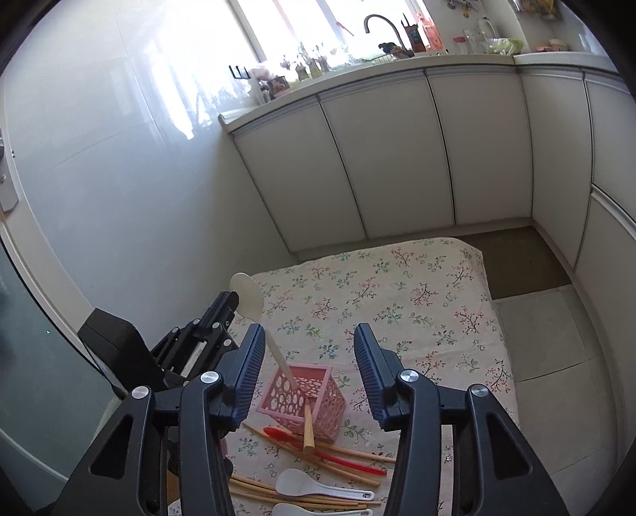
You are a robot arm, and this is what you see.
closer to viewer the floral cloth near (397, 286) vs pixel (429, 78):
the floral cloth near (397, 286)
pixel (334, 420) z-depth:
283 millimetres
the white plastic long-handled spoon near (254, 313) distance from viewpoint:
261 millimetres
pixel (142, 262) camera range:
534 millimetres
